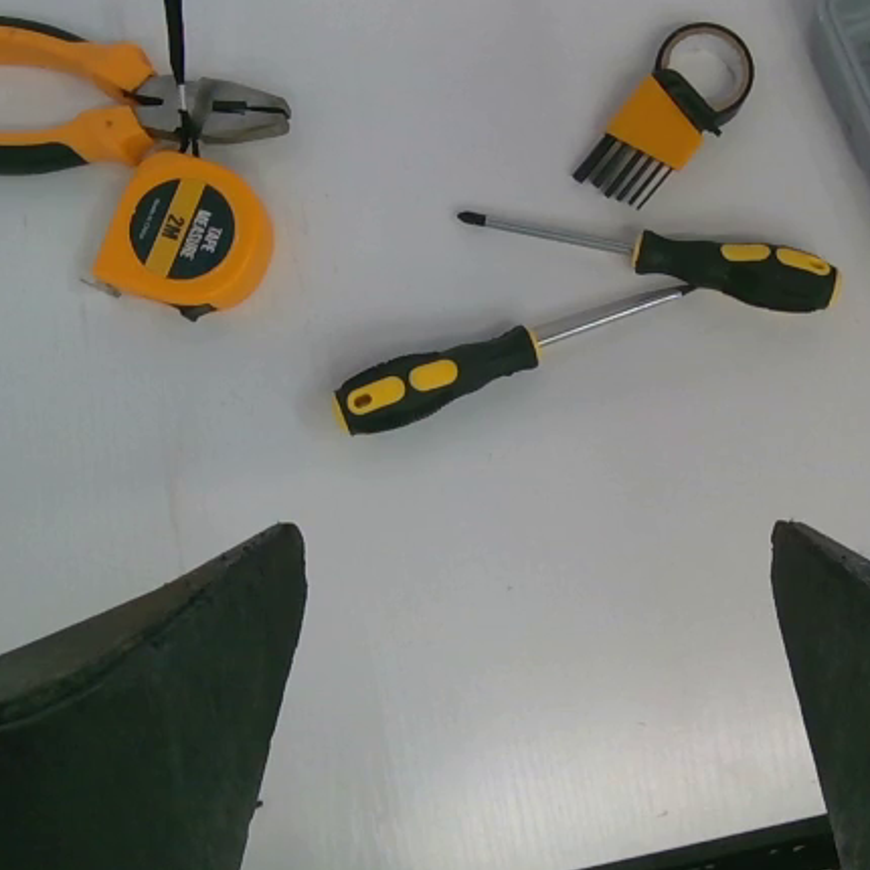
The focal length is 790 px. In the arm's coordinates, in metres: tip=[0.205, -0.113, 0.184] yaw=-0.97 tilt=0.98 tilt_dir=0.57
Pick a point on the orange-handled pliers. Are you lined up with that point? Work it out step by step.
Orange-handled pliers: at (229, 112)
Spot straight below the gripper: (522, 537)
Gap right in the image ~ -0.117 m
Gap up in the image ~ 0.170 m
Image right, in the arm's axes = (cos(yaw), sin(yaw)) = (cos(-0.97), sin(-0.97)) = (0.565, -0.825)
Image up, in the arm's axes = (-sin(yaw), cos(yaw)) = (0.825, 0.565)
Move = gap right * image right + gap up * image up = -0.117 * (0.565, -0.825) + 0.170 * (0.825, 0.565) = (0.074, 0.193) m
Target = tip + move = (0.205, -0.113) + (0.074, 0.193) = (0.279, 0.080) m
Length of the move = sqrt(0.074**2 + 0.193**2) = 0.207 m
Lined up (within 0.02 m)? 0.207 >= 0.02, so no
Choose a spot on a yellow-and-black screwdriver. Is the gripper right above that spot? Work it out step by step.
Yellow-and-black screwdriver: at (405, 389)
Spot straight below the gripper: (522, 537)
Gap right in the image ~ -0.044 m
Gap up in the image ~ 0.056 m
Image right, in the arm's axes = (cos(yaw), sin(yaw)) = (cos(-0.97), sin(-0.97)) = (0.565, -0.825)
Image up, in the arm's axes = (-sin(yaw), cos(yaw)) = (0.825, 0.565)
Move = gap right * image right + gap up * image up = -0.044 * (0.565, -0.825) + 0.056 * (0.825, 0.565) = (0.021, 0.068) m
Target = tip + move = (0.205, -0.113) + (0.021, 0.068) = (0.226, -0.045) m
Length of the move = sqrt(0.021**2 + 0.068**2) = 0.071 m
Lined up (within 0.02 m)? 0.071 >= 0.02, so no
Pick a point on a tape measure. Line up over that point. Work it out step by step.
Tape measure: at (189, 237)
Spot straight below the gripper: (522, 537)
Gap right in the image ~ -0.130 m
Gap up in the image ~ 0.117 m
Image right, in the arm's axes = (cos(yaw), sin(yaw)) = (cos(-0.97), sin(-0.97)) = (0.565, -0.825)
Image up, in the arm's axes = (-sin(yaw), cos(yaw)) = (0.825, 0.565)
Move = gap right * image right + gap up * image up = -0.130 * (0.565, -0.825) + 0.117 * (0.825, 0.565) = (0.023, 0.173) m
Target = tip + move = (0.205, -0.113) + (0.023, 0.173) = (0.228, 0.060) m
Length of the move = sqrt(0.023**2 + 0.173**2) = 0.175 m
Already lined up (within 0.02 m)? 0.175 >= 0.02, so no
